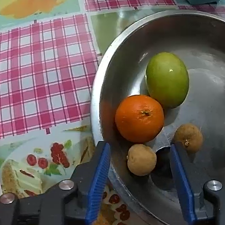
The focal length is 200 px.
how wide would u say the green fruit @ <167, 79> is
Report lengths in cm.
3.8 cm.
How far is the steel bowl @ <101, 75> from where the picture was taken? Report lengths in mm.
160 mm.
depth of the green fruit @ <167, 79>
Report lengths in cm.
16.8 cm.
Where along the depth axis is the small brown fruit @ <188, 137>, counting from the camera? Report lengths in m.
0.164 m.
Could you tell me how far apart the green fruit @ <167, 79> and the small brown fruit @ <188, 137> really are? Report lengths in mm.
52 mm.
